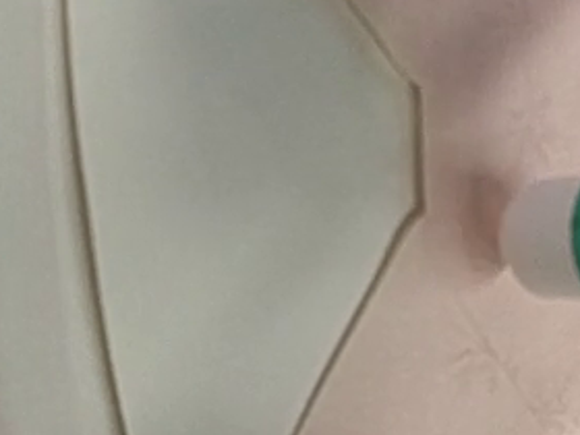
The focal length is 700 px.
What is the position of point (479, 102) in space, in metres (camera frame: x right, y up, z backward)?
(0.029, 0.018, -0.104)

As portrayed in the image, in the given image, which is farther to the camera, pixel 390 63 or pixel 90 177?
pixel 390 63

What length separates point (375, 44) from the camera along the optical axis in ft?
0.304

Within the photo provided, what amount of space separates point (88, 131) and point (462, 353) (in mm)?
63

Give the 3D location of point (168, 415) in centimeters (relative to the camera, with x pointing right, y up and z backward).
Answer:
(-1.4, -2.3, -7.8)

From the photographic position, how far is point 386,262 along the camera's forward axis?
94 mm

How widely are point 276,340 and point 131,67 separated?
3.7cm

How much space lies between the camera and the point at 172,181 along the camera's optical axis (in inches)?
3.06

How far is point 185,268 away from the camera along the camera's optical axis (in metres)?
0.079

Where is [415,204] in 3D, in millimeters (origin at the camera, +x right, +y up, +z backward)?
(18, 2, -97)

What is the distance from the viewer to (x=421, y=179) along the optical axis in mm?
97

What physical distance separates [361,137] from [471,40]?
27 millimetres

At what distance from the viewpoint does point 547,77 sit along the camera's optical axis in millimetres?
113

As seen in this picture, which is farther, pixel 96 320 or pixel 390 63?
pixel 390 63

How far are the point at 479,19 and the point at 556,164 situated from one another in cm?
2.9

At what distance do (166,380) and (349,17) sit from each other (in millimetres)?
52

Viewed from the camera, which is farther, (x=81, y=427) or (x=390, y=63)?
(x=390, y=63)

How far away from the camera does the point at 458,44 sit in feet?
0.332

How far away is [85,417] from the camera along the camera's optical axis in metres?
0.072

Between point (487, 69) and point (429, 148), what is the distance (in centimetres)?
1.8

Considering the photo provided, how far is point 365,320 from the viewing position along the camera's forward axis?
0.303ft
